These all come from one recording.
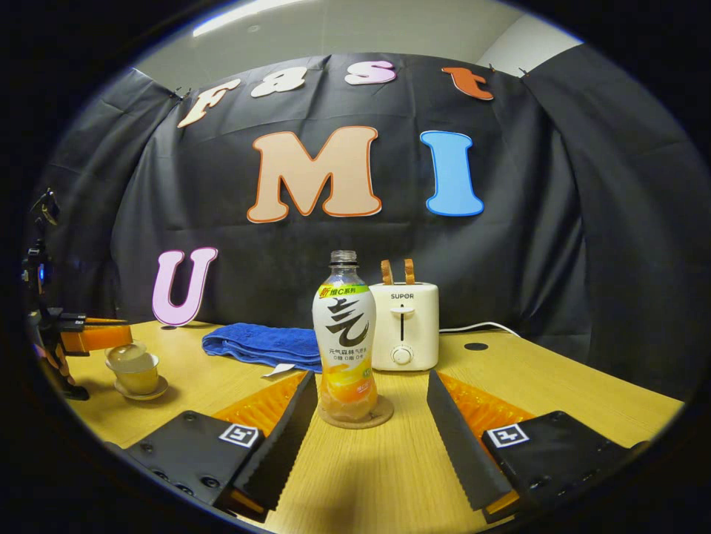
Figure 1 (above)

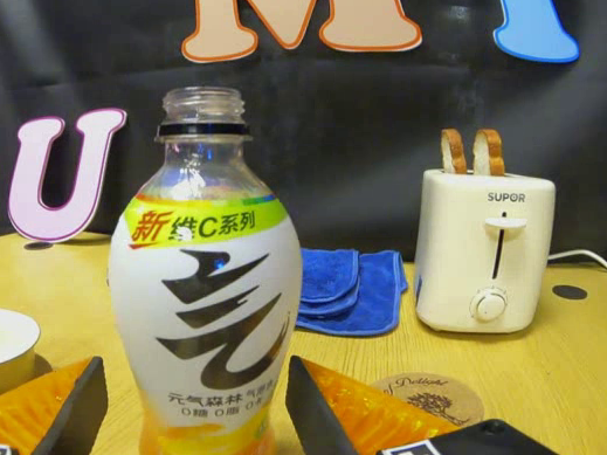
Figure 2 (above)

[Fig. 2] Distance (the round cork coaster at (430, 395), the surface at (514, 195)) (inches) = 7.7
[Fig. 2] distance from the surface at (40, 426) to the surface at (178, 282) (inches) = 2.7
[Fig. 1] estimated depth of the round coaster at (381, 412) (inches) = 9.3
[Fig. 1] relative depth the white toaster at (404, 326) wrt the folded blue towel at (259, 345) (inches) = -3.2
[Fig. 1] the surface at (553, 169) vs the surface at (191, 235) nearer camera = surface at (553, 169)
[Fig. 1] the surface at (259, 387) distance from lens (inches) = 11.9
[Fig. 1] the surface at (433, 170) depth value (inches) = 25.2
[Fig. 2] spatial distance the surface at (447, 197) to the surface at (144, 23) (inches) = 24.7
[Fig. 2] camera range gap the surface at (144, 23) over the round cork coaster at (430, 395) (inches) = 12.6
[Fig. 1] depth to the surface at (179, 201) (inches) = 28.4
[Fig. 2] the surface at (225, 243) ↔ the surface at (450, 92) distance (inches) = 22.9
